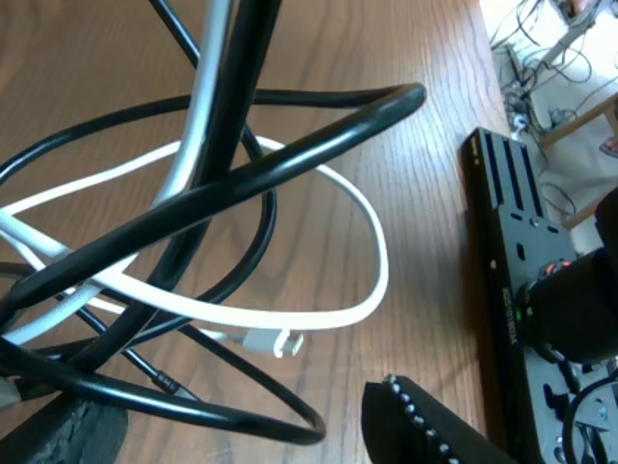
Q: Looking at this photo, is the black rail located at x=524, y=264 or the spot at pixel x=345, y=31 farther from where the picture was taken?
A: spot at pixel x=345, y=31
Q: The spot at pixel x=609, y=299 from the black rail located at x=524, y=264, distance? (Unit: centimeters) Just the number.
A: 8.3
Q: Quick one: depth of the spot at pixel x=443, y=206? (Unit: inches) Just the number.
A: 16.9
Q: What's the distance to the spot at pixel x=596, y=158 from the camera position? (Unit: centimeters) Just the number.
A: 236.3
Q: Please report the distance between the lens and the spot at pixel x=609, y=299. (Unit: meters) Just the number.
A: 0.302
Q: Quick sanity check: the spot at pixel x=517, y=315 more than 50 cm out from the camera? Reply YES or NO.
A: NO
